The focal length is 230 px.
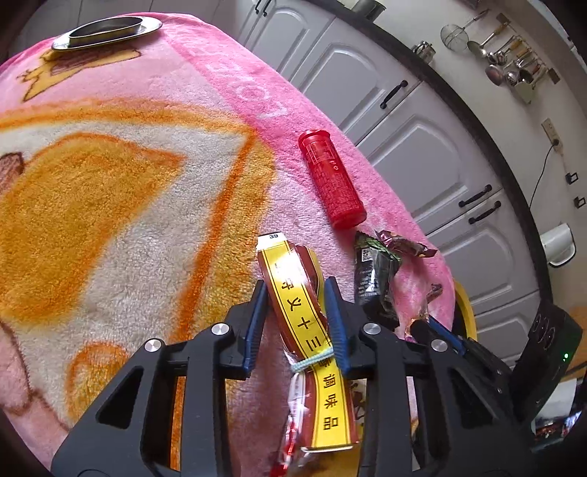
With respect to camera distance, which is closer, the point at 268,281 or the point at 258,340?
the point at 258,340

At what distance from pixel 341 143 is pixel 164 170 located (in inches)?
7.88

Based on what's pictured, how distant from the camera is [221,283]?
11.7 centimetres

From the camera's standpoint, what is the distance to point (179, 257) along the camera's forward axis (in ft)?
0.364

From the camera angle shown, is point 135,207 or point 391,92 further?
point 391,92

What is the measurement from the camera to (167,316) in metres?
0.094

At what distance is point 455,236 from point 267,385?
736 millimetres

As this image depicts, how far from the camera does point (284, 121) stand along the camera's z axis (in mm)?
216

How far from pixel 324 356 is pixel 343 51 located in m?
0.847

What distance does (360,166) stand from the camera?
25.0 cm

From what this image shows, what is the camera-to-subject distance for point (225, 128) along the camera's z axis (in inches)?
6.69

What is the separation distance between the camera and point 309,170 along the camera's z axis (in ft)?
0.645

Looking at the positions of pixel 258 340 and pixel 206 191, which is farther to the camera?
pixel 206 191

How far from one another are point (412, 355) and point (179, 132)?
196 millimetres

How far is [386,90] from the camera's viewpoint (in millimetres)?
560

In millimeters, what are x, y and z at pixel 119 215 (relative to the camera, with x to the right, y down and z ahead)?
(-99, -10, 100)

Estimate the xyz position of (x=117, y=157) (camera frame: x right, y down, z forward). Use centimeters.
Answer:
(-11.7, -5.1, 11.1)

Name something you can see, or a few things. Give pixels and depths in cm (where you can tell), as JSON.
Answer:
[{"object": "blanket-covered table", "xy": [110, 184], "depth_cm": 10.3}, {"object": "metal dish", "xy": [107, 31]}]
